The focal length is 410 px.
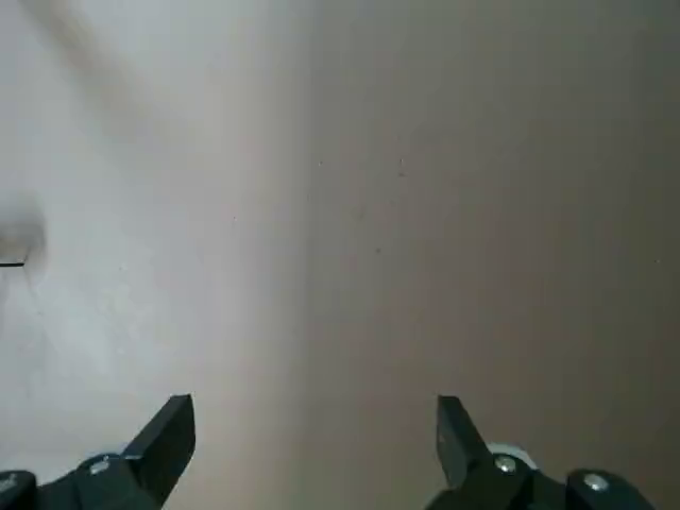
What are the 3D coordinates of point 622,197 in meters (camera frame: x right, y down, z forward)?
(0.417, -0.089, 0.607)

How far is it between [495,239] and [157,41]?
1.914 ft

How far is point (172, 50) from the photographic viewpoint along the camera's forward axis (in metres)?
0.61

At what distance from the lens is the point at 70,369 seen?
2.140 ft

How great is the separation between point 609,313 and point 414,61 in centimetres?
48.0

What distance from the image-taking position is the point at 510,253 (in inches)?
24.34

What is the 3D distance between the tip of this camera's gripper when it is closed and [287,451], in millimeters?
565

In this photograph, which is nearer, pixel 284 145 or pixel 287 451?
pixel 284 145

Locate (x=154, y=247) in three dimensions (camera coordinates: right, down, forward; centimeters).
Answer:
(-28.8, -1.5, 63.2)

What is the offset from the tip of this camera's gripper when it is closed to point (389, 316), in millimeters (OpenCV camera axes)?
(82, 36, 475)

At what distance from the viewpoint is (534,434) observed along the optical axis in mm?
639

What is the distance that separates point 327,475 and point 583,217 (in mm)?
563

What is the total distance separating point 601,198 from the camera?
608 millimetres

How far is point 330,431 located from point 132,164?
0.52m

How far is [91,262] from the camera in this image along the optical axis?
63.6 centimetres

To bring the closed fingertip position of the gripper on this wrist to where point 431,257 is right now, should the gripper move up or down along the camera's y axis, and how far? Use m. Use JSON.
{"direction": "up", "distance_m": 0.053}

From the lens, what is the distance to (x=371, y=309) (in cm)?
63.1

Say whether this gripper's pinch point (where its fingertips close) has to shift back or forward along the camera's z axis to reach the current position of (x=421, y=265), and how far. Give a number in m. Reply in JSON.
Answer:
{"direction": "forward", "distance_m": 0.468}

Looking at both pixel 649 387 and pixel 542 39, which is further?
pixel 649 387

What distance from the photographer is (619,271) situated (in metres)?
0.62

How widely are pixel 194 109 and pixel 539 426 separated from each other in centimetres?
71.8

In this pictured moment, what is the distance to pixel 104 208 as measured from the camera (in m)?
0.63

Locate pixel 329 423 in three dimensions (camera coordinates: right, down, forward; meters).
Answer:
(-0.018, 0.263, 0.647)

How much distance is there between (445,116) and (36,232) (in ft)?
2.13
